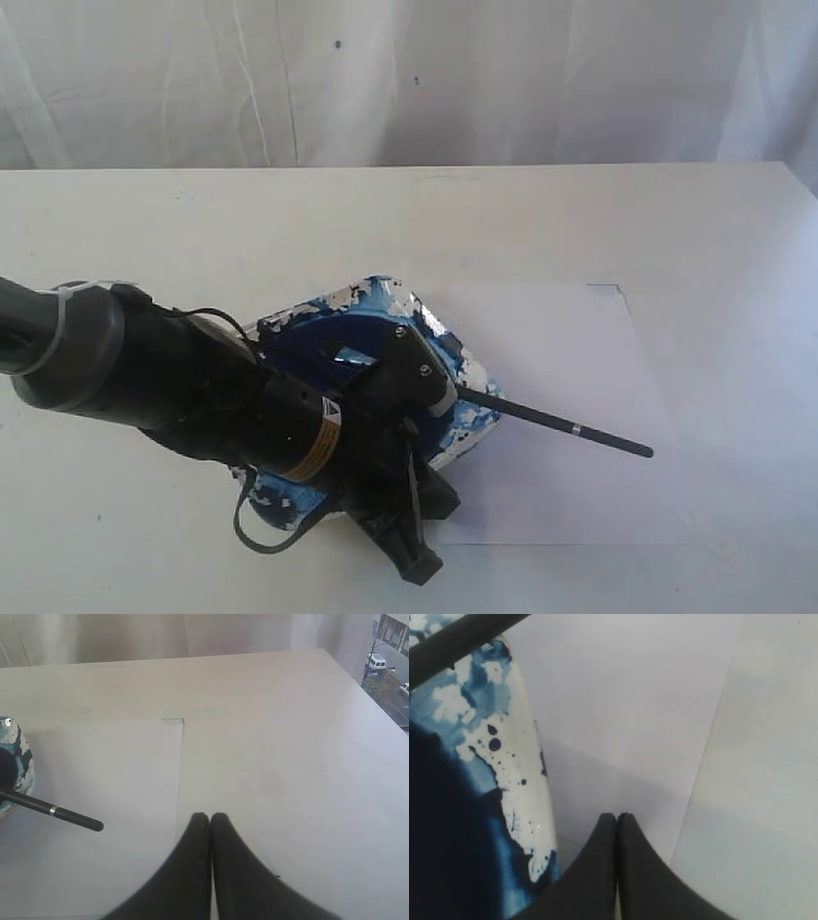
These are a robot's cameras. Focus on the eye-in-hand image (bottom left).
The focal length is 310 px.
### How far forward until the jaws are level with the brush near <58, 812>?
About 5.5 in.

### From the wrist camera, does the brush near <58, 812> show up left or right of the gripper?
Left!

